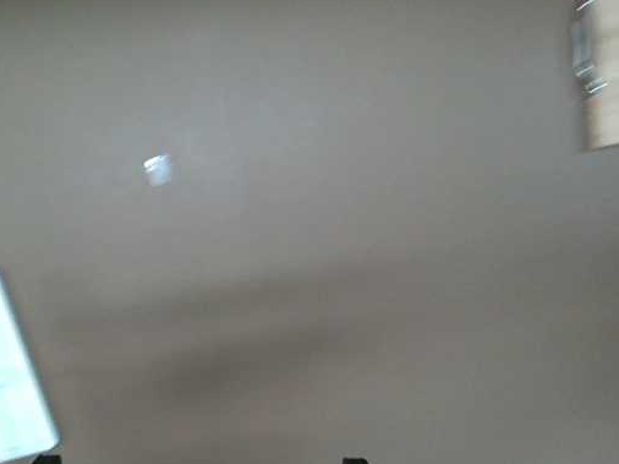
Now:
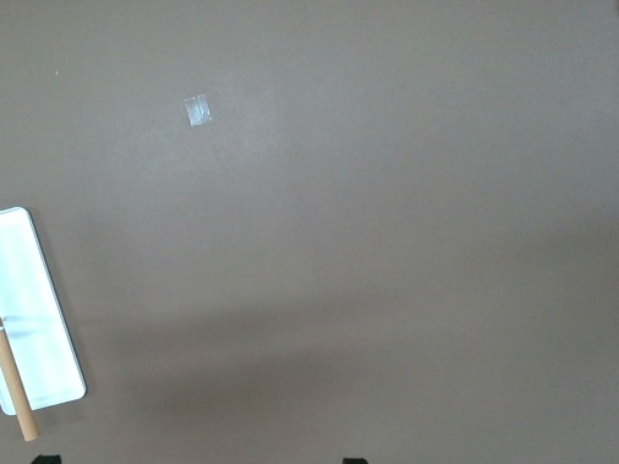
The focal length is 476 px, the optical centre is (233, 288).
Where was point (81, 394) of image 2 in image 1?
[54, 444]
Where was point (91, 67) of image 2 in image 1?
[53, 130]
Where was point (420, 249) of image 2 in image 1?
[379, 298]
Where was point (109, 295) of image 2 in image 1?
[77, 348]
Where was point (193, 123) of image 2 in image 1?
[154, 183]
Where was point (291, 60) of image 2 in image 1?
[250, 120]
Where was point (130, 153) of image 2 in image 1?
[94, 212]
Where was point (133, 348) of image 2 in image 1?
[103, 398]
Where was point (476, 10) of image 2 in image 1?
[428, 70]
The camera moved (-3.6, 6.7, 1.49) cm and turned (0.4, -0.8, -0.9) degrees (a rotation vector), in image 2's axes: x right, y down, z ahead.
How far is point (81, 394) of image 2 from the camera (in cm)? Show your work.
Match in image 1: (54, 444)
Lens distortion: small
Corrected for the turn = (54, 444) rotated by (-0.4, 0.8, 0.9) degrees = (59, 444)
Disparity in y = 444 - 394 = 50 px
Pixels from centre = 444 - 288 = 156 px
Depth = (focal length * move down - pixels from centre * move ahead) / disparity = (476 * 6.7 - 156 * 1.49) / 50 = (3189.2 - 232.44) / 50 = 2956.76 / 50 = 59.1 cm
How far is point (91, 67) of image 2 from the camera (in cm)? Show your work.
Match in image 1: (53, 130)
Lens distortion: small
Corrected for the turn = (53, 130) rotated by (-0.4, 0.8, 0.9) degrees = (63, 132)
Disparity in y = 132 - 67 = 65 px
Pixels from centre = 132 - 288 = -156 px
Depth = (focal length * move down - pixels from centre * move ahead) / disparity = (476 * 6.7 - (-156) * 1.49) / 65 = (3189.2 - (-232.44)) / 65 = 3421.64 / 65 = 52.6 cm
